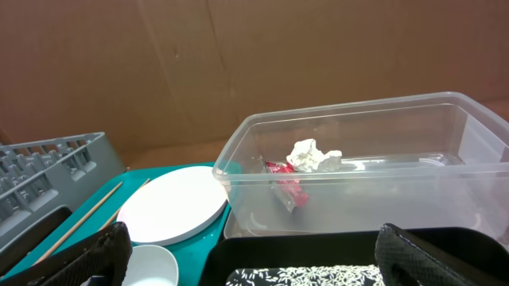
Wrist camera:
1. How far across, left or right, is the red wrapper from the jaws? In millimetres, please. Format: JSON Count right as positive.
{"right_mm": 41}
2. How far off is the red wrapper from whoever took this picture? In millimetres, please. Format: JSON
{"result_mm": 279}
